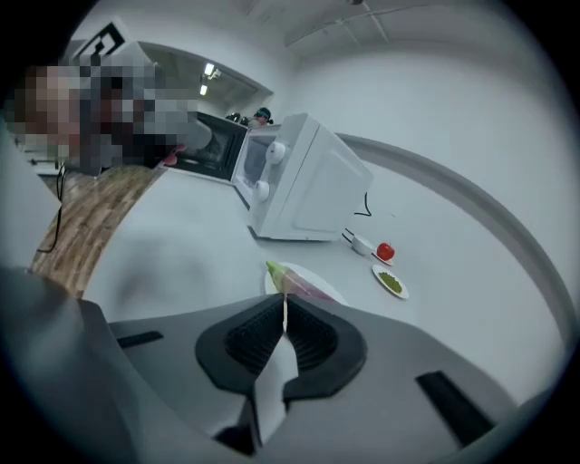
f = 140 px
How far away does the eggplant at column 294, row 282 sit from the point where this was shot in mm? Just the number.
Answer:
167
Please tell me whether the spot at pixel column 405, row 260 or the spot at pixel column 171, row 200 is farther from the camera.
Answer:
spot at pixel column 405, row 260
Depth of the spot at pixel column 391, row 217 from the viewer in mm? Just the number.
Answer:
1006
In the actual world, the spot at pixel column 170, row 227 is how far from the eggplant at column 294, row 282 in mm? Just the number.
Answer:
233
Distance of the spot at pixel column 410, row 207 from the lens in mm? Just the number.
Answer:
884
I want to know how far the spot at pixel column 170, row 227 is from the camera. Give it in mm. Just the number.
Answer:
204
